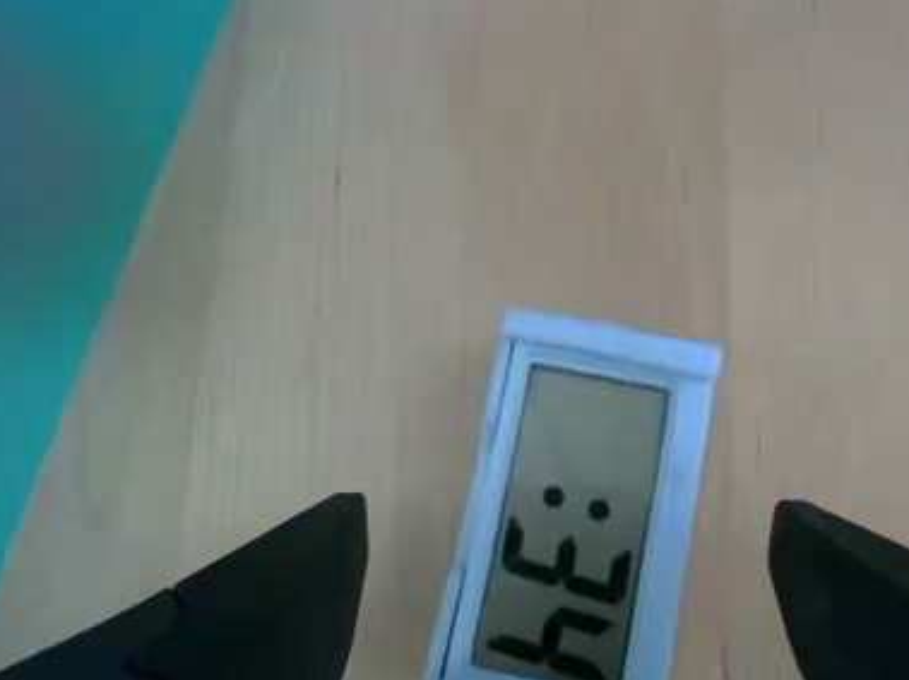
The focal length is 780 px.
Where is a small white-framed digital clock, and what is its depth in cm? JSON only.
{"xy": [563, 594], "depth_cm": 11.6}
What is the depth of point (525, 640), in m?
0.115
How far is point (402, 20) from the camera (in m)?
0.153
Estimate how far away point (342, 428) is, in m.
0.136
